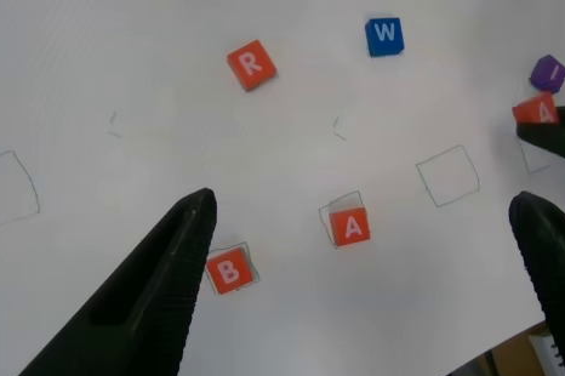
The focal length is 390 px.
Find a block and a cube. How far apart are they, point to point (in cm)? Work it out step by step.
Block: pixel (249, 60), depth ≈ 32.1 cm
Cube: pixel (548, 74), depth ≈ 40.5 cm
Difference across the image ≈ 29.6 cm
Depth difference = 40.5 - 32.1 = 8.4 cm
Distance = sqrt(difference across the image^2 + depth difference^2) = sqrt(29.6^2 + 8.4^2) = 30.8 cm
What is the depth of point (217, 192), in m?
0.330
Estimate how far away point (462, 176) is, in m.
0.395
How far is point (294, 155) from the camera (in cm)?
34.8
